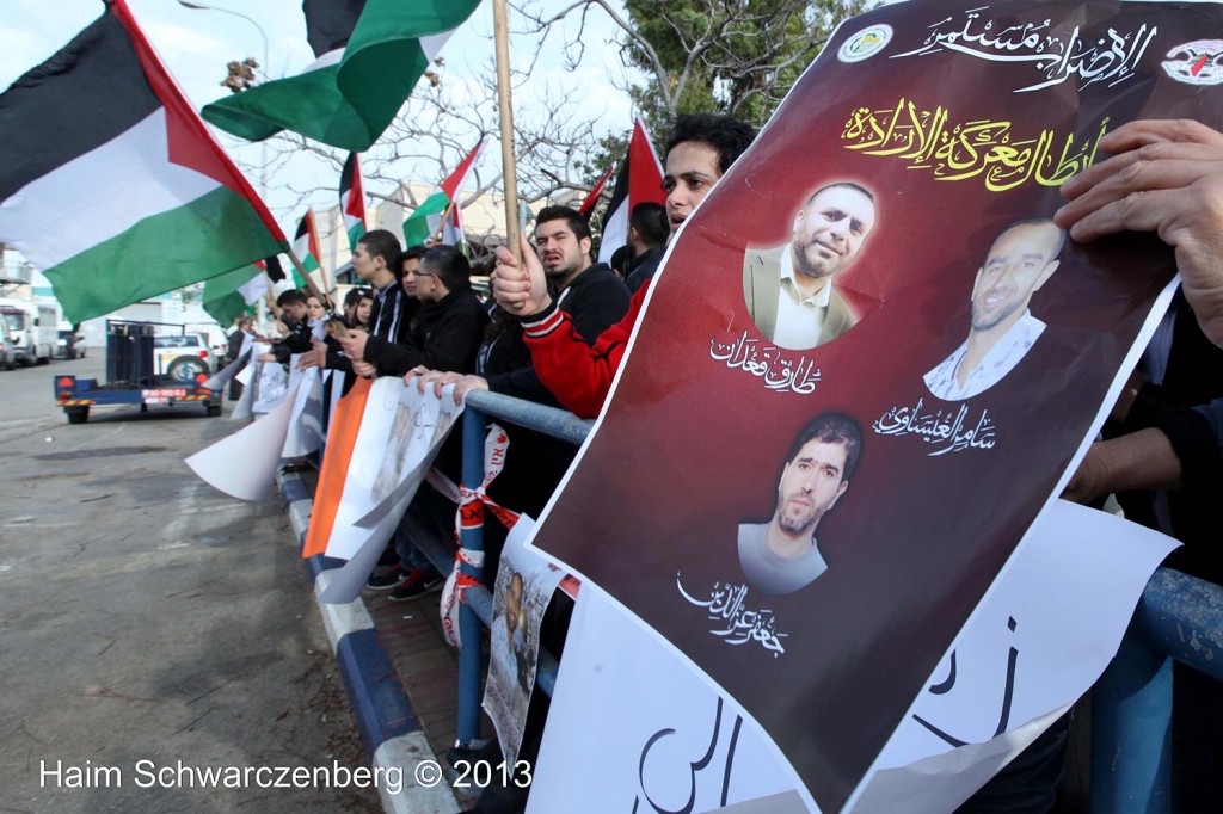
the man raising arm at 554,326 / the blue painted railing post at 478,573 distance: 3 ft
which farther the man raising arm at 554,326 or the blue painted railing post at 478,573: the blue painted railing post
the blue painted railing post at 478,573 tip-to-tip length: 3 ft
